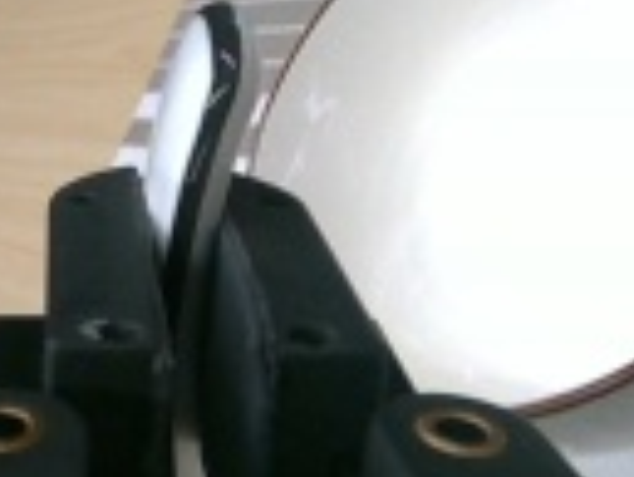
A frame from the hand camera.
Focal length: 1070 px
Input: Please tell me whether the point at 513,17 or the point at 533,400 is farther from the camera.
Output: the point at 513,17
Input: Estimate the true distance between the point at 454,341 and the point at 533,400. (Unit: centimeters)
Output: 3.1 centimetres
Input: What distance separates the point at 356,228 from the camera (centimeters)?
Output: 23.9 centimetres
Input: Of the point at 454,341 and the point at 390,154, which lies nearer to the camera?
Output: the point at 454,341
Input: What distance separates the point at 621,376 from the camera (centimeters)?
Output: 16.7 centimetres
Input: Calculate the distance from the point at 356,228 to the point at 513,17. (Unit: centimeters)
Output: 5.4 centimetres
